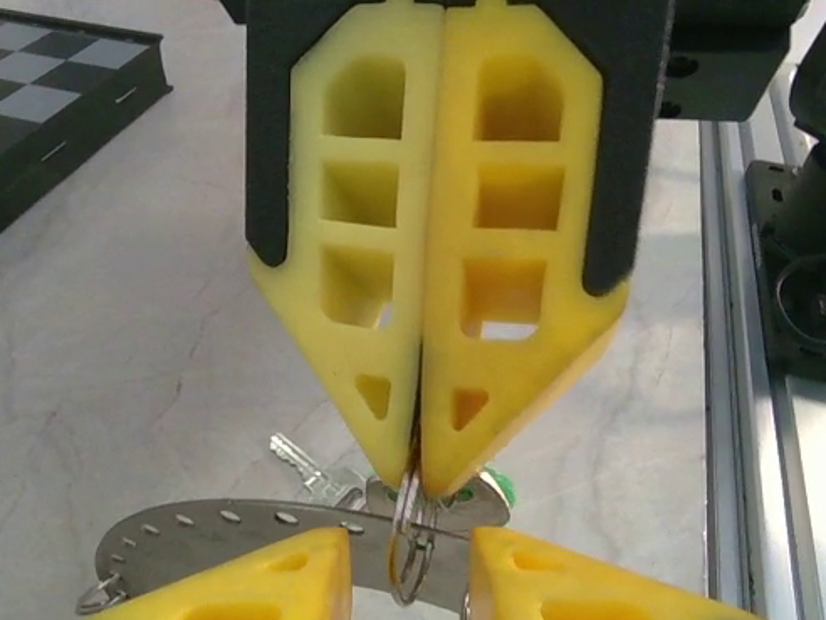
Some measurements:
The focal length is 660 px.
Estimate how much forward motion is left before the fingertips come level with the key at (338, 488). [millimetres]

~144 millimetres

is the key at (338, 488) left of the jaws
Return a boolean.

True

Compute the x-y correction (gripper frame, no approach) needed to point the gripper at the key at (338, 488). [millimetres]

Left by 28 millimetres, then down by 110 millimetres

